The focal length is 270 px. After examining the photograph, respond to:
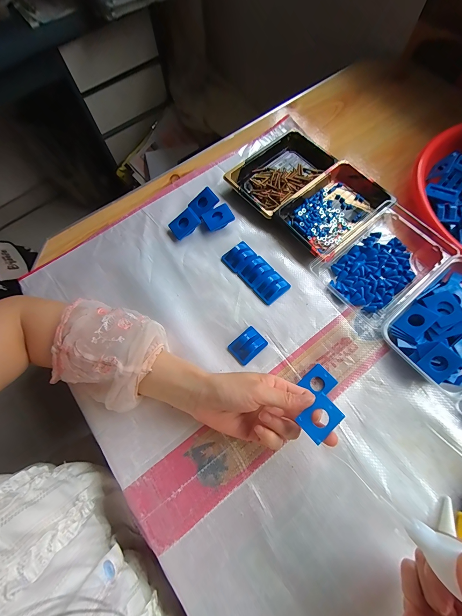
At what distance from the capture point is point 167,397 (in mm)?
308

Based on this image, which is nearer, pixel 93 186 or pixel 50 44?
pixel 50 44

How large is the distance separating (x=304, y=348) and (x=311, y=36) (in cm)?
134.8

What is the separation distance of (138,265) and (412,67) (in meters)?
0.671

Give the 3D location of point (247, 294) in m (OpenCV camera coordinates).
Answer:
(0.023, -0.019, 0.385)

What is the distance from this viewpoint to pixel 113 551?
0.283m

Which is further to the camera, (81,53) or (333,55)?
(333,55)

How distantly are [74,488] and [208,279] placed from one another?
30.1 centimetres

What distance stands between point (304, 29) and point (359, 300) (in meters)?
1.266

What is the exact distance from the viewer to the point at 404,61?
54.7 cm

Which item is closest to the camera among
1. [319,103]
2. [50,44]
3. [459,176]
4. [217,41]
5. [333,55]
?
[459,176]

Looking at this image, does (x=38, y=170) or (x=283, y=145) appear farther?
(x=38, y=170)

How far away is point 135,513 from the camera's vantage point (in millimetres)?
295

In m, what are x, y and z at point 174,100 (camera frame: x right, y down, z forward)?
(-0.214, -0.785, 1.017)

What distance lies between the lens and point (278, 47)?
3.485 ft

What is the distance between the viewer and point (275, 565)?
0.276 m

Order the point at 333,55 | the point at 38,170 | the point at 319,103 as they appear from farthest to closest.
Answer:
the point at 38,170
the point at 333,55
the point at 319,103

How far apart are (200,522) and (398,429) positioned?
0.248 meters

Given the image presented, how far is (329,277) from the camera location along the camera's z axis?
389 mm

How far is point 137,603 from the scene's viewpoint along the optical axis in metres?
0.258

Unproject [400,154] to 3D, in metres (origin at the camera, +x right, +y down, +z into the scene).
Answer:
(0.294, -0.266, 0.466)

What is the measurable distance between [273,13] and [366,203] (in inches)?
42.06

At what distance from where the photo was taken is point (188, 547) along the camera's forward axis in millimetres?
283
